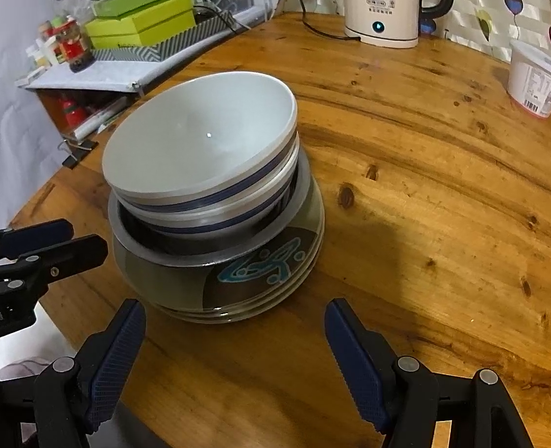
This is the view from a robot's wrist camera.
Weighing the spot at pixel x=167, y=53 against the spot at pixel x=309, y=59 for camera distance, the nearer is the spot at pixel x=309, y=59.
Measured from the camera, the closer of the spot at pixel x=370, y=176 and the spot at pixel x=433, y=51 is the spot at pixel x=370, y=176.
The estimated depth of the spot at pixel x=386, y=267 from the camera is 20.2cm.
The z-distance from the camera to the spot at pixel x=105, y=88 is 47.7cm.
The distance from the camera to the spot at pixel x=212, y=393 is 15.9cm.
